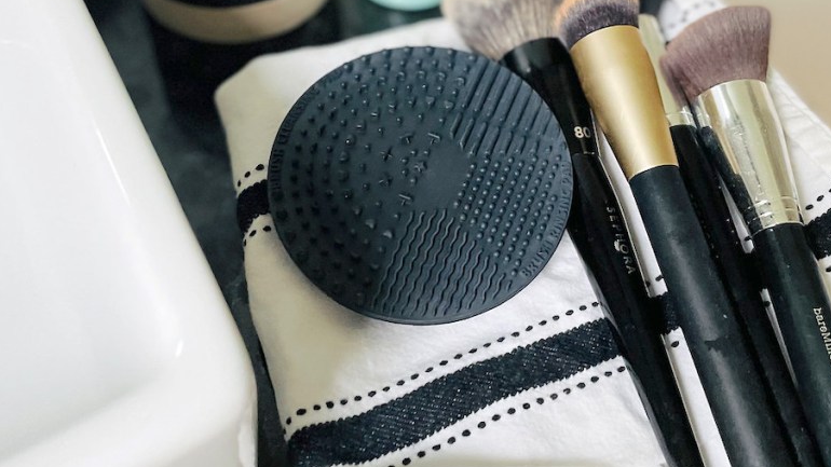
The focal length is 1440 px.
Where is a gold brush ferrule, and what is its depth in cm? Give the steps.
Position in the image: (624, 97)
Edge pixels: (598, 30), (652, 168)
Size in pixels = sqrt((652 - 598)^2 + (168 - 30)^2) = 148 px
True size ≈ 4.2 cm
Distance from the camera = focal length * true size / size in pixels = 1440 * 4.2 / 148 = 40.9 cm
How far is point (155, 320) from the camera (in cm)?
31.2
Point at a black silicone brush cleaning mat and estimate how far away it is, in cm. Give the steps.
Position in the image: (420, 183)
Edge pixels: (269, 183), (572, 186)
Size in pixels = sqrt((572 - 269)^2 + (186 - 183)^2) = 303 px
True size ≈ 8.2 cm
Distance from the camera = focal length * true size / size in pixels = 1440 * 8.2 / 303 = 39.0 cm
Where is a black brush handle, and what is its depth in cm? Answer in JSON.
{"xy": [616, 270], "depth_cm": 38.2}
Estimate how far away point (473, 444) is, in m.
0.37
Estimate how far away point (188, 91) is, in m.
0.45
